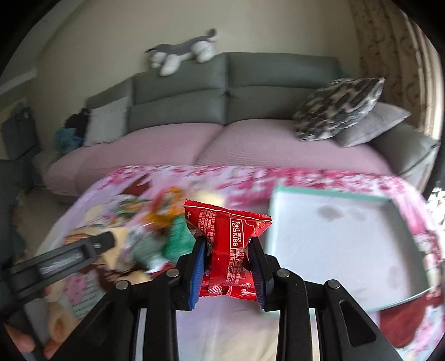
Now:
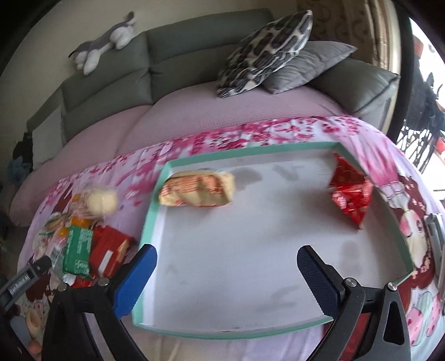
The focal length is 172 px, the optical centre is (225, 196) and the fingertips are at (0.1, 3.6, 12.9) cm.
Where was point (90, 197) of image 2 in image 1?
[202, 196]
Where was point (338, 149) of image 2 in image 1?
[390, 204]
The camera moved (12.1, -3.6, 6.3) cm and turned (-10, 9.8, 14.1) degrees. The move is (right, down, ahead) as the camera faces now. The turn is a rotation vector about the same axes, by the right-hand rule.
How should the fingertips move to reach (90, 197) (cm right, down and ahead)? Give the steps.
Same point in image 1: (202, 196)
Lens distortion: too large to triangulate
Depth by eye ≈ 21.1 cm
Right of the camera ≈ -21.6 cm
Down from the camera ≈ 0.2 cm
Offset = (right, down, depth) - fingertips = (-21.6, 0.2, 21.1) - (0.1, 3.6, 12.9) = (-21.7, -3.4, 8.2) cm
Is that point where the fingertips would close? no
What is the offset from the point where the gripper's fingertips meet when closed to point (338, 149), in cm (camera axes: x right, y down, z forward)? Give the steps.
Same point in image 1: (390, 204)
Lens distortion: too large to triangulate
Depth by eye ≈ 23.6 cm
Right of the camera ≈ 19.1 cm
Down from the camera ≈ -7.8 cm
Offset = (right, down, depth) - fingertips = (19.1, -7.8, 23.6) - (0.1, 3.6, 12.9) = (19.0, -11.4, 10.7) cm
Is that point where the fingertips would close? no
